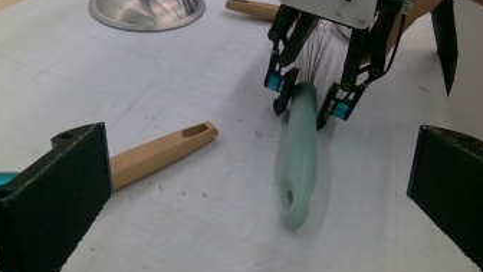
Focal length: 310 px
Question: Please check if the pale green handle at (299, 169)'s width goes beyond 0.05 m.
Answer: No.

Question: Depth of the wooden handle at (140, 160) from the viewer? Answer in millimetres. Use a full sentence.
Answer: Seen from the camera, the wooden handle at (140, 160) lies at a depth of 210 mm.

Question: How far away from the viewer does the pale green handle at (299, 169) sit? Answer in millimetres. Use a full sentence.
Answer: The pale green handle at (299, 169) sits 216 mm from the camera.

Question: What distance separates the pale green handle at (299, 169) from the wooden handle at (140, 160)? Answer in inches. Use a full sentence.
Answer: The distance from the pale green handle at (299, 169) to the wooden handle at (140, 160) is 4.3 in.

